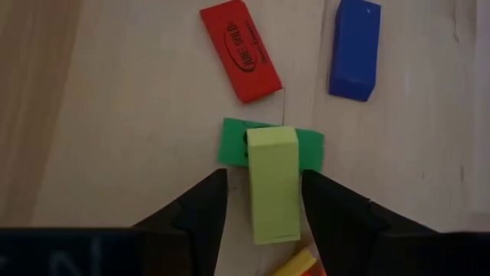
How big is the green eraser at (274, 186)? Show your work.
Real size ~ 4.7 cm
Opposite edges: (271, 127), (278, 242)
Size in pixels = sqrt((278 - 271)**2 + (242 - 127)**2) = 115 px
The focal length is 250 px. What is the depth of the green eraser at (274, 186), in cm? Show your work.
Depth = focal length * real size / size in pixels = 250 * 4.7 / 115 = 10.2 cm
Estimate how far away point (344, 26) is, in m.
0.12
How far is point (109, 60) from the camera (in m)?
0.10
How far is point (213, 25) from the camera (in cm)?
11.0
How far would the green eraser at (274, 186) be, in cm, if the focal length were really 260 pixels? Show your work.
Depth = focal length * real size / size in pixels = 260 * 4.7 / 115 = 10.6 cm
